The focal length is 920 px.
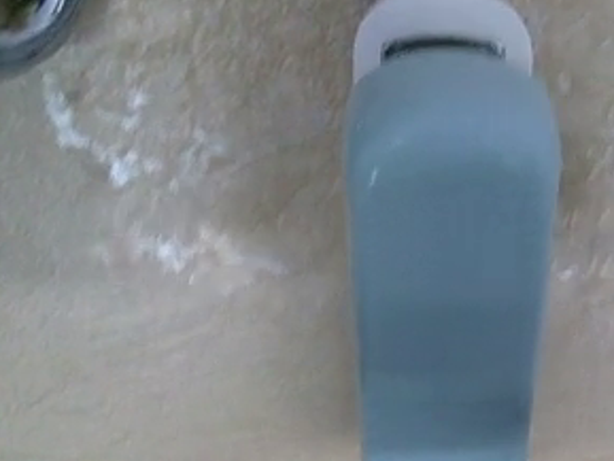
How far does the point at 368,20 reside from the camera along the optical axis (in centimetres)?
16.0

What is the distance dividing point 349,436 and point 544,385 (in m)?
0.044

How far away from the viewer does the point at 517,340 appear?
5.03 inches

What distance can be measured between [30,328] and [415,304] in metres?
0.096

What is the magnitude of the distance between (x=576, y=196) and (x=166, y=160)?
75 mm

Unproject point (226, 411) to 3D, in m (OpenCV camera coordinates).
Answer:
(-0.016, 0.038, 0.198)

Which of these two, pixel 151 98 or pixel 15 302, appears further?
pixel 15 302

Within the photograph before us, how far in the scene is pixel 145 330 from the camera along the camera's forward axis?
19.1 cm

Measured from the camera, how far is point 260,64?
16.6 centimetres

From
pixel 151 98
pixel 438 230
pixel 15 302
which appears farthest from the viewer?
pixel 15 302

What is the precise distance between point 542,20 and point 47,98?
0.086 m

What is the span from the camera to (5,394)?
0.659 feet

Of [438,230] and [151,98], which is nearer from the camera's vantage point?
[438,230]

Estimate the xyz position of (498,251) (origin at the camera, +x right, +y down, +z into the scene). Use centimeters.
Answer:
(2.5, 0.3, 11.9)

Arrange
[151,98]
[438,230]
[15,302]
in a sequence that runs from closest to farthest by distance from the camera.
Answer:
[438,230] → [151,98] → [15,302]

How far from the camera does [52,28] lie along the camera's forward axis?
0.511ft

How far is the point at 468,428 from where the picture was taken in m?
0.138

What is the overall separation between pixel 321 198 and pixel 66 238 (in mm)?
48

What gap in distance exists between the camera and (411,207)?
11.7 centimetres

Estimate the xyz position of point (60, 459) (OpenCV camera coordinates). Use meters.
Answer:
(-0.052, 0.050, 0.207)

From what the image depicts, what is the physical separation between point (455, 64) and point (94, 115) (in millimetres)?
76

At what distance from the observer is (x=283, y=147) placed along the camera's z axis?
172 millimetres
